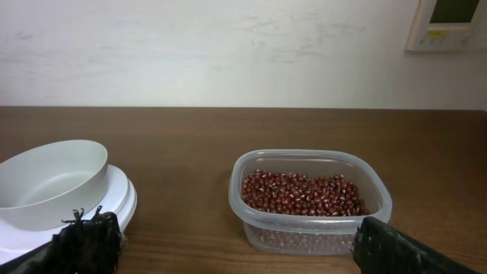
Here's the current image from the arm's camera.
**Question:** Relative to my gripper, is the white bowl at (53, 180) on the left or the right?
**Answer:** left

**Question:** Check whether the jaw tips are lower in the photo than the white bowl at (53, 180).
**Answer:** yes

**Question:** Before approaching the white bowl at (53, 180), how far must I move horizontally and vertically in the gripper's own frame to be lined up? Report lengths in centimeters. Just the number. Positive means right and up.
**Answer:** [-24.2, -11.0]

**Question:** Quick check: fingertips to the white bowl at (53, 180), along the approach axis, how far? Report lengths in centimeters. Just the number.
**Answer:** 18.9

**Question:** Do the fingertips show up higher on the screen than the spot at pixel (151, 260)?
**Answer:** yes

